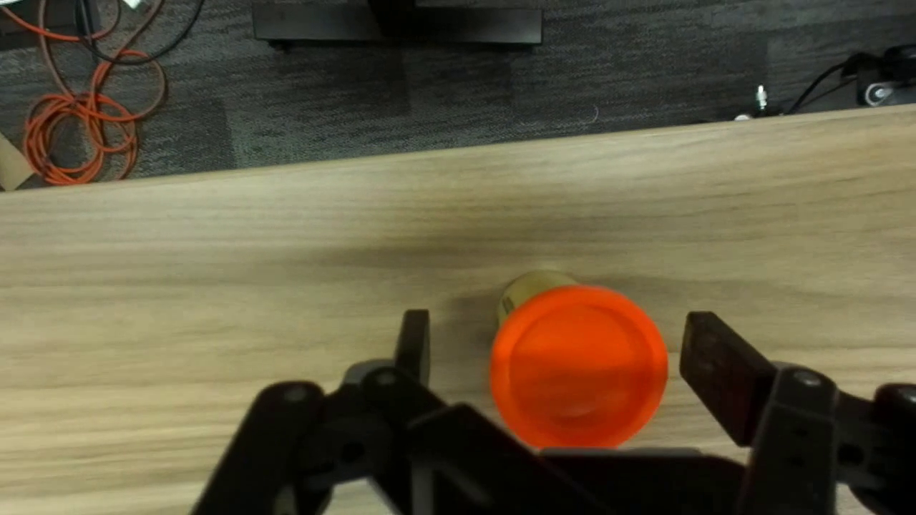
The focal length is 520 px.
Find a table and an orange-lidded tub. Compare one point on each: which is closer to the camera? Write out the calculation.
Table: pixel (214, 285), depth ≈ 19.6 cm
Orange-lidded tub: pixel (580, 365), depth ≈ 15.4 cm
Depths: 15.4 < 19.6
Answer: orange-lidded tub
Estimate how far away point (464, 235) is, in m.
0.20
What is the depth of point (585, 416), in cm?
15.6
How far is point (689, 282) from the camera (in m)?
0.20
